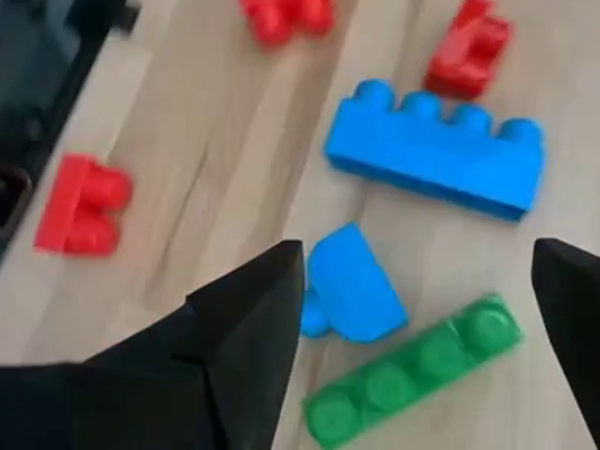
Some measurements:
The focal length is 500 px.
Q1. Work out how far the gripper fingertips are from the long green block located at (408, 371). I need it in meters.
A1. 0.175 m.

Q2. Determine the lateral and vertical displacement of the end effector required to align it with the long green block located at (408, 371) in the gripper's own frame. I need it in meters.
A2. Right by 0.007 m, down by 0.133 m.

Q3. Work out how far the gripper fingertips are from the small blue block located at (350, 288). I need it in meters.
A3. 0.181 m.

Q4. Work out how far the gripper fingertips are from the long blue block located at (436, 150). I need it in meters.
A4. 0.197 m.

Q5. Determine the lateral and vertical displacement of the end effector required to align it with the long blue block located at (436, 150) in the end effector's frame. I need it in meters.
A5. Right by 0.026 m, down by 0.038 m.

